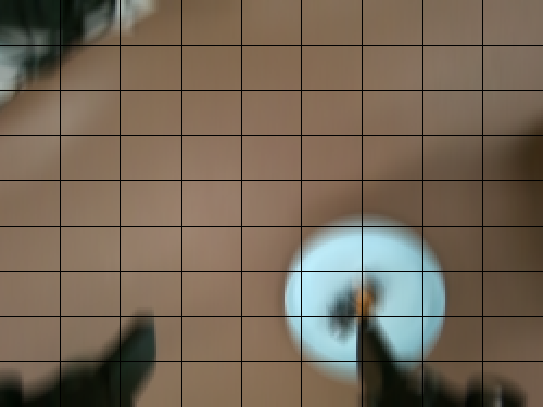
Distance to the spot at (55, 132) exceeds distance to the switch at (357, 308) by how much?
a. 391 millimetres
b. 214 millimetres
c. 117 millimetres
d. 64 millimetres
d
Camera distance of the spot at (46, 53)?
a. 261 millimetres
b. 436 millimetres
b
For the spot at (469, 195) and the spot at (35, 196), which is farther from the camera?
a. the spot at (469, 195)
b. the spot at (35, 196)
b
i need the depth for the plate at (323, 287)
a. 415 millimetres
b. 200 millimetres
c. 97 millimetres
a
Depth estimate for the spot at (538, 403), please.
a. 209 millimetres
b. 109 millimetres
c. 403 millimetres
c
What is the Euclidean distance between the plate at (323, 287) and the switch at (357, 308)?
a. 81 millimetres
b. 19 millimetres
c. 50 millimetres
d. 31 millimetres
c
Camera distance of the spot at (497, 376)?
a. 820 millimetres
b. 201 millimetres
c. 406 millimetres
c
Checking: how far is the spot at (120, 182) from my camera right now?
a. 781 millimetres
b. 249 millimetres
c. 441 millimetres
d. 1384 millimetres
c
